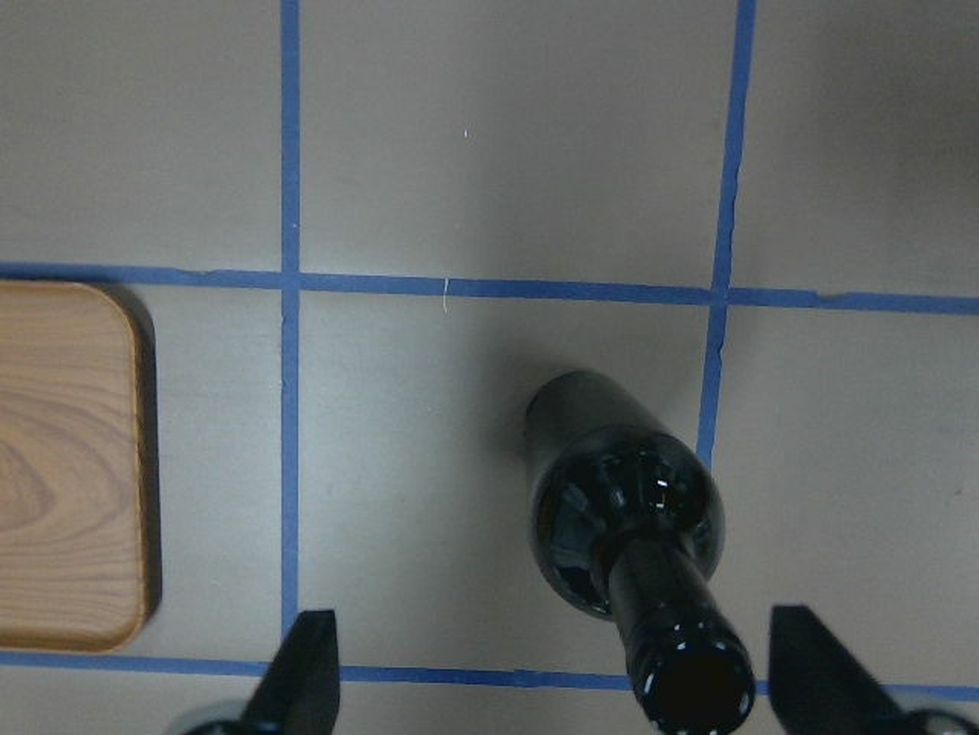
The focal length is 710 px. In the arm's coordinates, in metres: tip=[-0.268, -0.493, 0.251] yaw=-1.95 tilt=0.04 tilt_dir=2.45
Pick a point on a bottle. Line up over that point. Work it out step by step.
Bottle: pixel (627, 515)
Spot straight below the gripper: (530, 480)
Error right in the image ~ 0.030 m
Error up in the image ~ -0.001 m
Image right, in the arm's axes = (cos(yaw), sin(yaw)) = (cos(-1.95), sin(-1.95)) = (-0.370, -0.929)
Image up, in the arm's axes = (-sin(yaw), cos(yaw)) = (0.929, -0.370)
Move = error right * image right + error up * image up = 0.030 * (-0.370, -0.929) + (-0.001) * (0.929, -0.370) = (-0.012, -0.028) m
Target = tip + move = (-0.268, -0.493) + (-0.012, -0.028) = (-0.280, -0.521) m
Distance to move = sqrt((-0.012)**2 + (-0.028)**2) = 0.030 m
Lined up before the move (within 0.02 m)? 0.030 >= 0.02, so no
